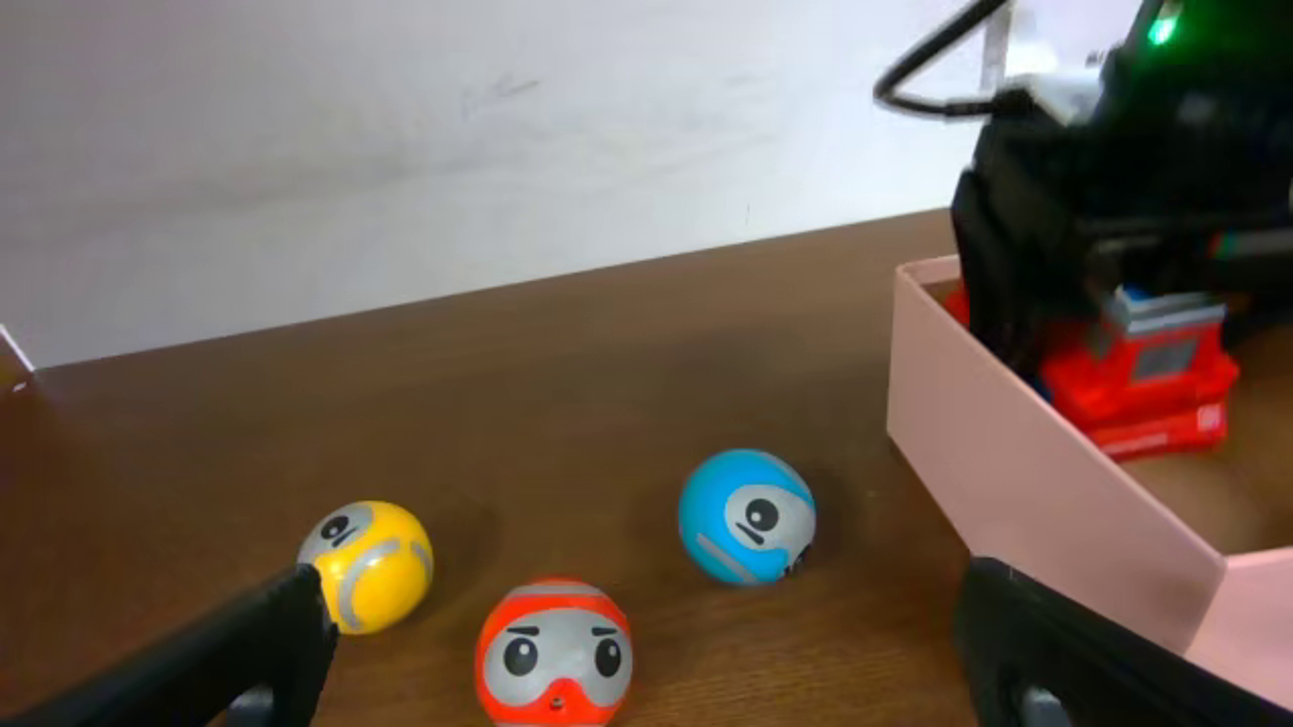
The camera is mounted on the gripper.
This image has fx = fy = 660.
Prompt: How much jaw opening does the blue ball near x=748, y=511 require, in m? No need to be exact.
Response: ~0.06 metres

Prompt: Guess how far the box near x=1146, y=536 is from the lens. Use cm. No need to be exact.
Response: ~18 centimetres

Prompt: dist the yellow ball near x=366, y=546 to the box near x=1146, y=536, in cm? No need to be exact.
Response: ~28 centimetres

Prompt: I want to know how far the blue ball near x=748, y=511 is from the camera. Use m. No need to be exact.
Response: ~0.26 metres

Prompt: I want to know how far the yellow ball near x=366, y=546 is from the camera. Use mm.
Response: ~277 millimetres

